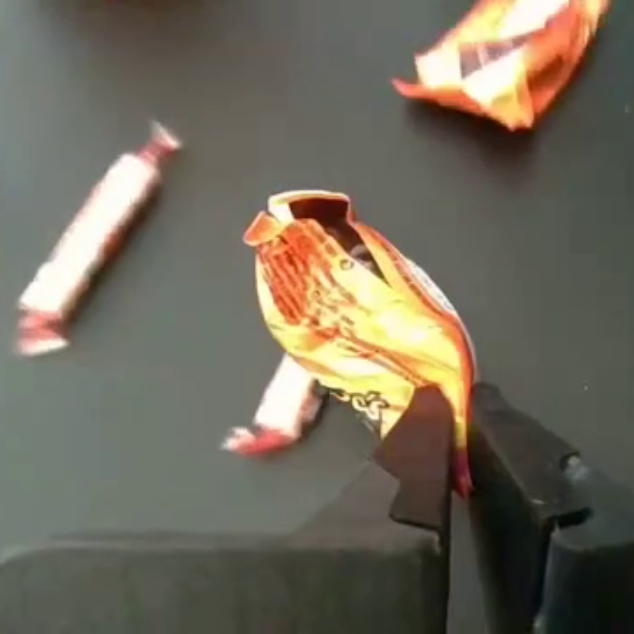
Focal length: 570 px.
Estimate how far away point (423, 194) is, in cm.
19.5
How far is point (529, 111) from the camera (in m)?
0.188
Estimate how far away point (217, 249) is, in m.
0.198
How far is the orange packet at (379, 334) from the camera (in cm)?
11.6
